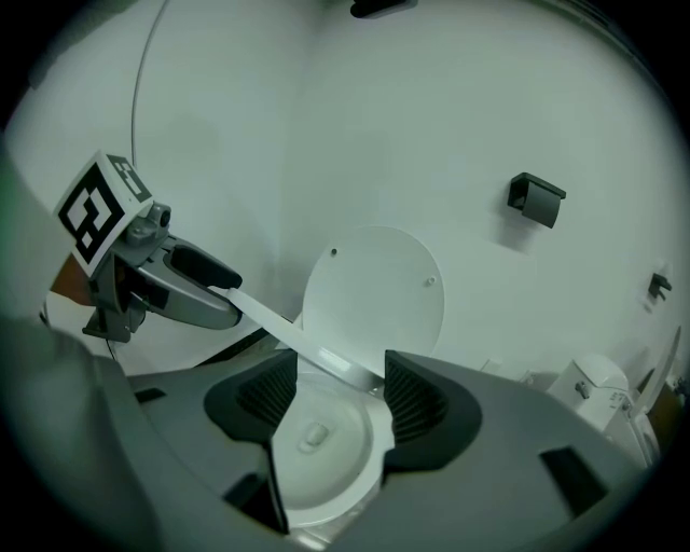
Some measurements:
point (273, 203) z-depth: 81.4cm
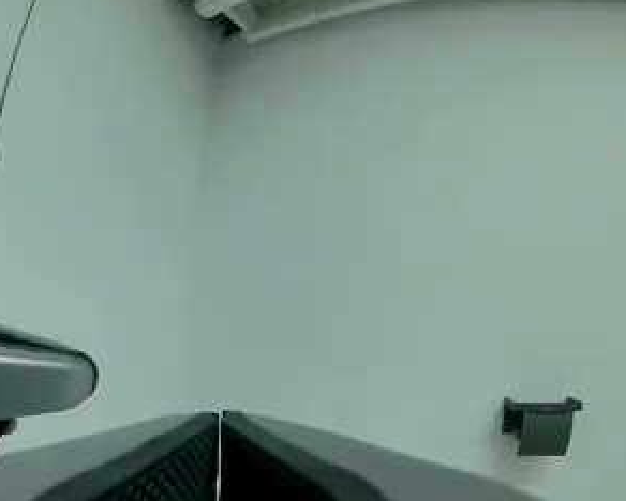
point (179, 420) z-depth: 9.0cm
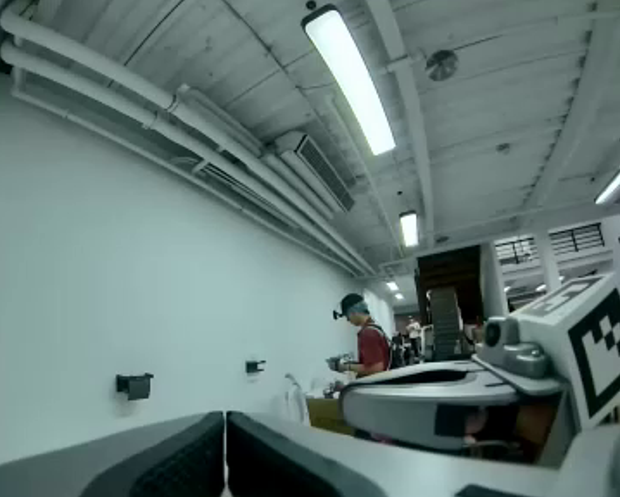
point (50, 282) z-depth: 79.3cm
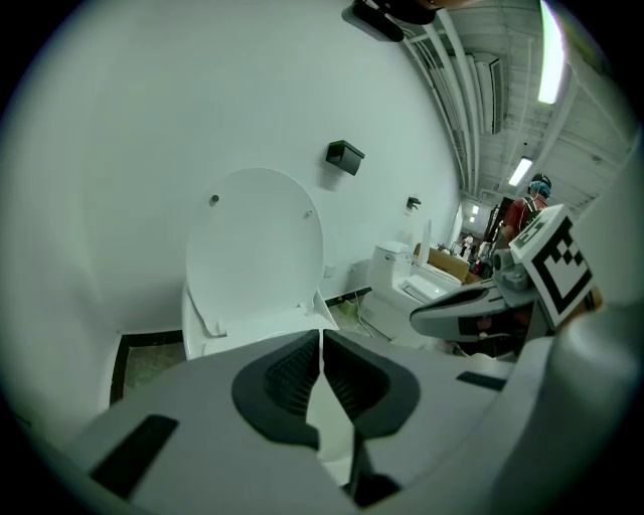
point (317, 160) z-depth: 67.2cm
